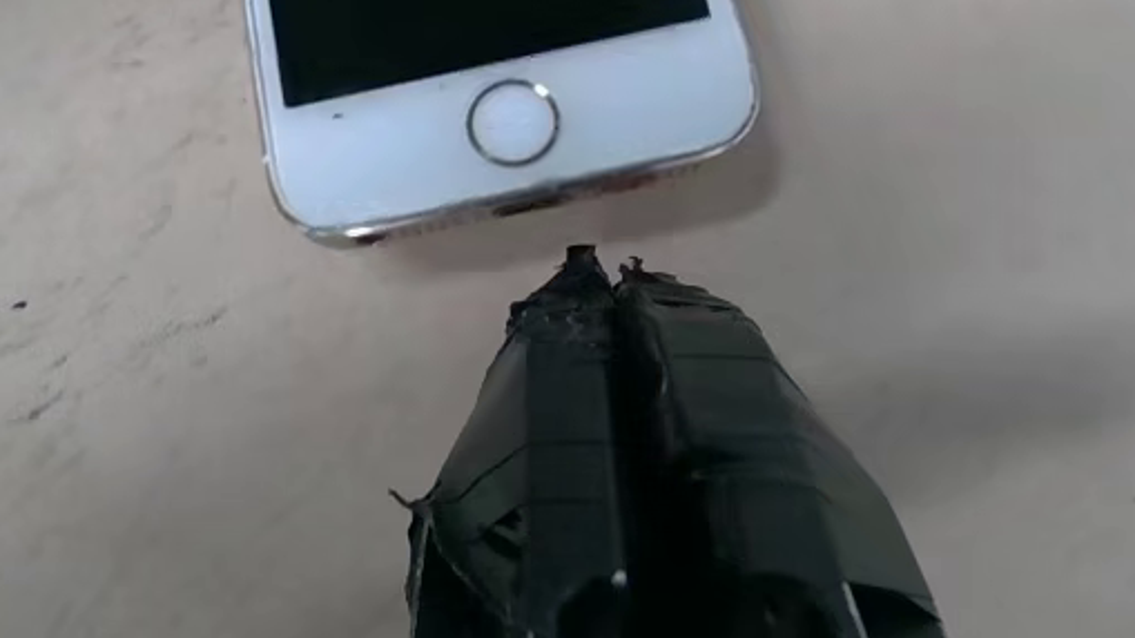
- How far should the jaws open to grab the home button, in centimeters?
- 1.0 centimetres
- I want to know how far the white smartphone at column 493, row 14 is from the home button at column 513, row 123. I need it in centimeters.
- 1.4 centimetres
